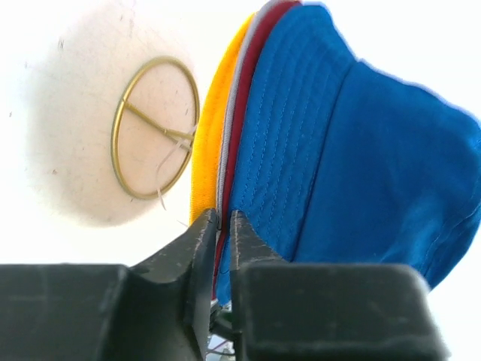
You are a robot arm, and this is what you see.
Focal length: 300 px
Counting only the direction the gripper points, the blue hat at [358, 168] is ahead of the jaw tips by 71 mm.
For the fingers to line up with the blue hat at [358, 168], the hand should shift 100 mm right.
